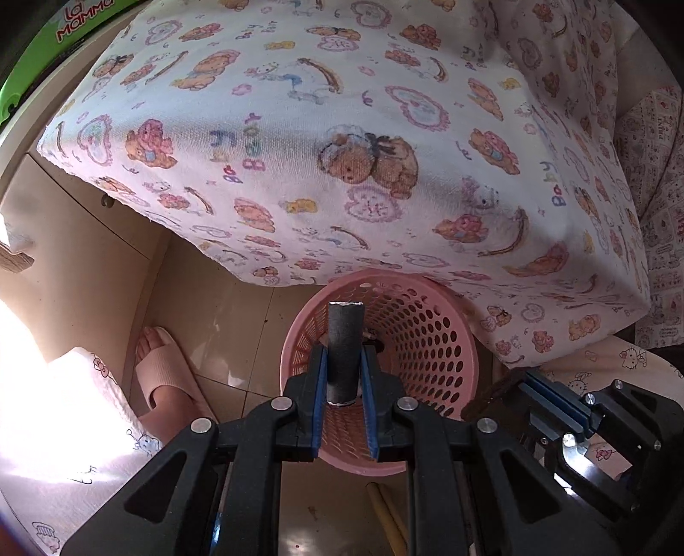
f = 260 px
> To be centred horizontally in the shot, must the pale pink slipper move to the right or to the left? Answer in JSON.
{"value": "right"}
> Is the dark grey cylinder too wide to fit between gripper fingers opened all the way to 3 centimeters? Answer in JSON.
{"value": false}
> For the dark grey cylinder, the stationary target, which direction must the pale pink slipper be moved horizontally in the image? Answer in JSON.
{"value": "right"}
> In the wrist camera image, does the bear-print cloth at (312, 141) need to be moved right or left to be at the pale pink slipper? Answer in JSON.
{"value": "left"}
